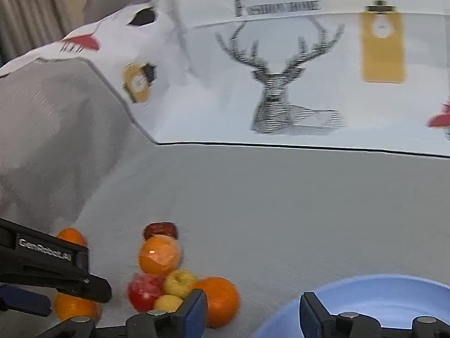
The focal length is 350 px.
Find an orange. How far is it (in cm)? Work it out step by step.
Position in the image: (222, 294)
Edge pixels: (211, 277), (227, 323)
Apparent size = √((227 − 211)² + (323 − 277)²) = 49 px
True size ≈ 3.7 cm
Distance = focal length × true size ÷ apparent size = 350 × 3.7 ÷ 49 = 26.4 cm
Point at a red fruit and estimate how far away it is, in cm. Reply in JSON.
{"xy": [144, 288], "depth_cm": 26.6}
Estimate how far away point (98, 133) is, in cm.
40.4
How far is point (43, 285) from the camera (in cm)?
18.7
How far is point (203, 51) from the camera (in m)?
0.52
